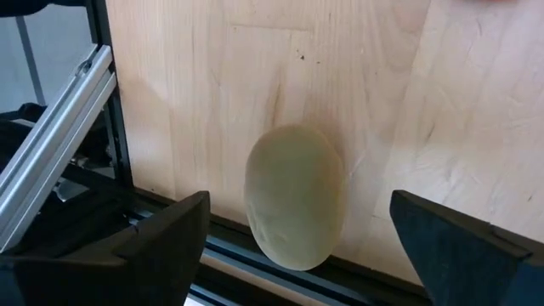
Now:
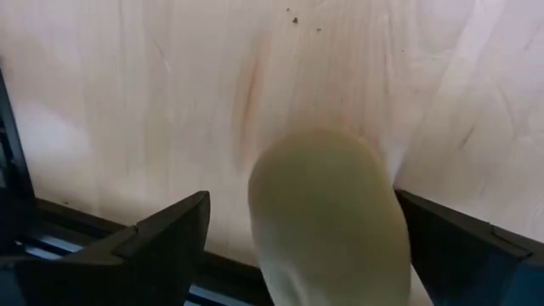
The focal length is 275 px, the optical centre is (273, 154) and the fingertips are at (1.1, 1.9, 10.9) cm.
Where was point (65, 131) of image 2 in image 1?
[156, 140]
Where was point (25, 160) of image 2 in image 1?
[128, 160]
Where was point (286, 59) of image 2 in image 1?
[298, 82]
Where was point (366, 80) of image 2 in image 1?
[353, 93]
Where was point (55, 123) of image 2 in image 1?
[150, 135]
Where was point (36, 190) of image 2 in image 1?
[134, 181]
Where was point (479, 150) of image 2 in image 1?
[443, 140]
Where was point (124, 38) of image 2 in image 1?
[195, 74]
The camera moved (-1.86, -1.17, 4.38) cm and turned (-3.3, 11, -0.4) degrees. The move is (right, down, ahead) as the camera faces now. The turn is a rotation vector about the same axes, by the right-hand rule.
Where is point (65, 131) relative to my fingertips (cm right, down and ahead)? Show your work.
In image 1: (156, 140)
Lens distortion: small, but the point shifts too little to triangulate reliably
Estimated depth ~ 14.0 cm
Right of the camera = (x - centre x) * depth / focal length = (65 - 273) * 14.0 / 275 = -10.6 cm
Down from the camera = (y - centre y) * depth / focal length = (131 - 154) * 14.0 / 275 = -1.2 cm
Offset = (right, down, depth) - fingertips = (-10.6, -1.2, 14.0) - (1.1, 1.9, 10.9) = (-11.7, -3.1, 3.1) cm
Between the fingers? no
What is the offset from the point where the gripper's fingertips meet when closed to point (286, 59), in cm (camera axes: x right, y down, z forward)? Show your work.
In image 1: (298, 82)
Lens distortion: small
Without the rotation = (298, 82) rotated by (3.3, -11, 0.4) degrees = (246, 65)
Parallax in x = 246 - 286 = -40 px
Pixels from centre = 246 - 273 = -27 px
Depth = (focal length * move right - pixels from centre * move ahead) / parallax = (275 * (-1.86) - (-27) * 4.38) / (-40) = (-511.5 - (-118.26)) / (-40) = -393.24 / (-40) = 9.8 cm
Right of the camera = (x - centre x) * depth / focal length = (286 - 273) * 9.8 / 275 = 0.5 cm
Down from the camera = (y - centre y) * depth / focal length = (59 - 154) * 9.8 / 275 = -3.4 cm
Offset = (right, down, depth) - fingertips = (0.5, -3.4, 9.8) - (1.1, 1.9, 10.9) = (-0.6, -5.3, -1.1) cm
Between the fingers? no
